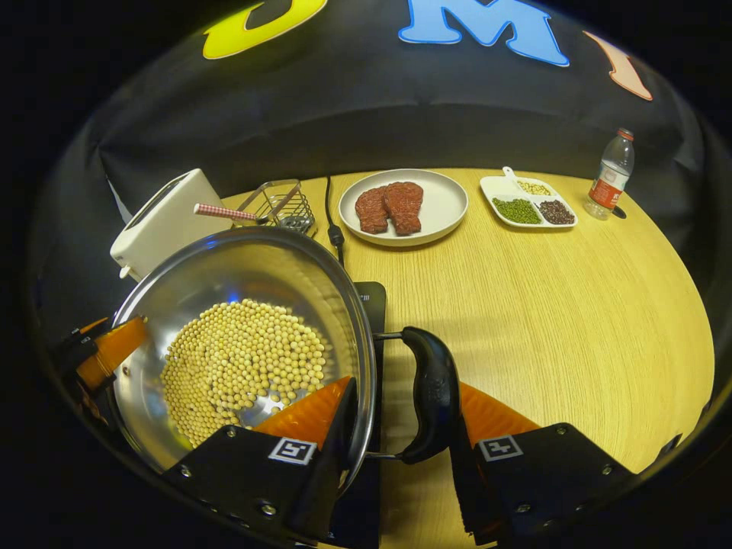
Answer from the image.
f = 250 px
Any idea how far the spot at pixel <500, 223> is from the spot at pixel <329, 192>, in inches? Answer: Around 12.4 in.
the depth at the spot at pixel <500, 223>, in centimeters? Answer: Around 34.1 cm.
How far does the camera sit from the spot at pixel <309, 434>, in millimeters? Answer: Around 77 mm.
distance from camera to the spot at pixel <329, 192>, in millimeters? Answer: Around 445 mm.
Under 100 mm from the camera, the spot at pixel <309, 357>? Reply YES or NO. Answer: NO.
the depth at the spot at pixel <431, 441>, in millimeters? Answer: Around 82 mm.
